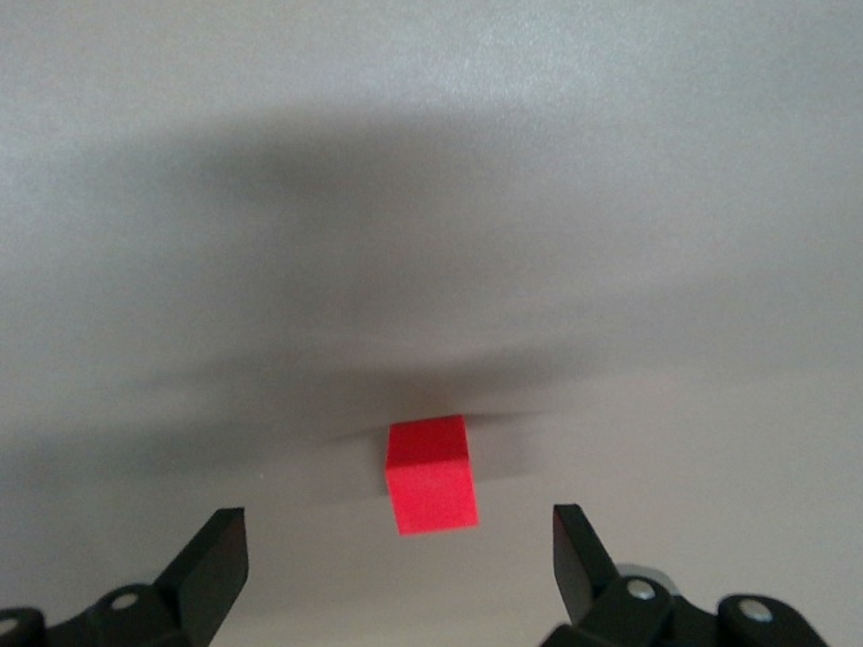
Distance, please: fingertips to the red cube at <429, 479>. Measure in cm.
Estimated at 5.1 centimeters.
